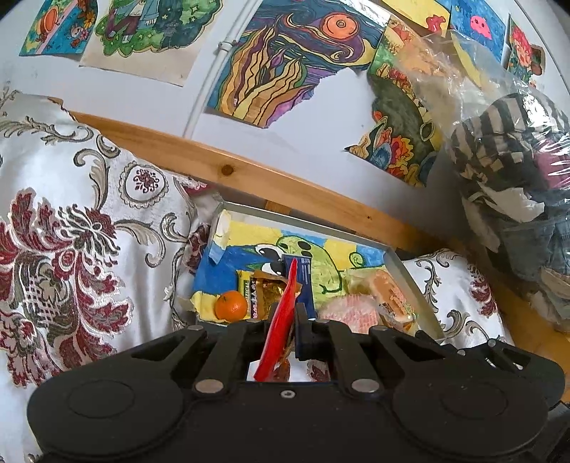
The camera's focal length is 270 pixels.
Input: Looking at this photo, is the tray at pixel [413, 285] farther from the camera than the spot at [185, 319]?
Output: Yes
Input: Checking: how far is the spot at [497, 179] from my camera right now? Give it in centimetres.
Output: 33.6 centimetres
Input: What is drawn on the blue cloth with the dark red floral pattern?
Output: The cloth with the dark red floral pattern is white, not blue, and it also has grey scrollwork.
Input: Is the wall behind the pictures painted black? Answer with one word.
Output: No
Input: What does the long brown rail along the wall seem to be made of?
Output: It seems to be made of wood.
